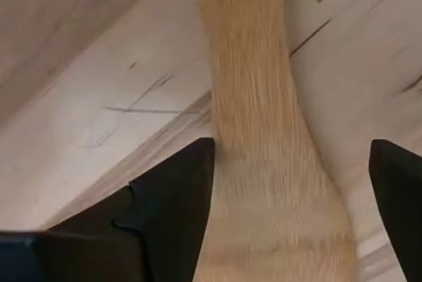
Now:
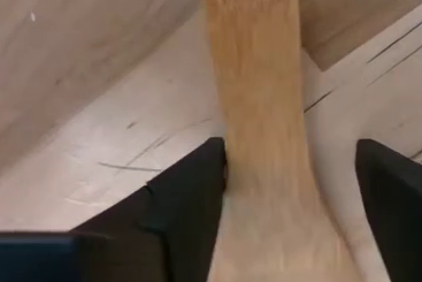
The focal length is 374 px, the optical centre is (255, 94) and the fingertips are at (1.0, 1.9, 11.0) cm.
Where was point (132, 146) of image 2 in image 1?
[135, 88]
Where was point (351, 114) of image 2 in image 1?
[347, 45]
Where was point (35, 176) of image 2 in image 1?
[40, 125]
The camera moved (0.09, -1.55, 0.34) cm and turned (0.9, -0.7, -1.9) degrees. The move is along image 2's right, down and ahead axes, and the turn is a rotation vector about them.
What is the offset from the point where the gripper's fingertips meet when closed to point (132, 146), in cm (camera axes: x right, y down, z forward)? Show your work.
Match in image 1: (135, 88)
Lens distortion: small
Corrected for the turn = (135, 88) rotated by (-0.9, 0.7, 1.9) degrees = (140, 90)
Shift in y = 90 - 146 = -56 px
Pixels from centre = 90 - 94 = -4 px
Depth = (focal length · move down - pixels from centre · move ahead) / shift = (374 · (-1.55) - (-4) · 0.34) / (-56) = (-579.7 - (-1.36)) / (-56) = -578.34 / (-56) = 10.3 cm
Right of the camera = (x - centre x) · depth / focal length = (132 - 255) · 10.3 / 374 = -3.4 cm
Down from the camera = (y - centre y) · depth / focal length = (146 - 94) · 10.3 / 374 = 1.4 cm
From the fingertips = (right, down, depth) - fingertips = (-3.4, 1.4, 10.3) - (1.0, 1.9, 11.0) = (-4.4, -0.5, -0.7) cm
Between the fingers? maybe
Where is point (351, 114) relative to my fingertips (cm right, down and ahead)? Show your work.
Match in image 1: (347, 45)
Lens distortion: small
Corrected for the turn = (347, 45) rotated by (-0.9, 0.7, 1.9) degrees = (353, 54)
Shift in y = 54 - 114 = -60 px
Pixels from centre = 54 - 94 = -40 px
Depth = (focal length · move down - pixels from centre · move ahead) / shift = (374 · (-1.55) - (-40) · 0.34) / (-60) = (-579.7 - (-13.6)) / (-60) = -566.1 / (-60) = 9.4 cm
Right of the camera = (x - centre x) · depth / focal length = (351 - 255) · 9.4 / 374 = 2.4 cm
Down from the camera = (y - centre y) · depth / focal length = (114 - 94) · 9.4 / 374 = 0.5 cm
From the fingertips = (right, down, depth) - fingertips = (2.4, 0.5, 9.4) - (1.0, 1.9, 11.0) = (1.4, -1.4, -1.6) cm
Between the fingers? no
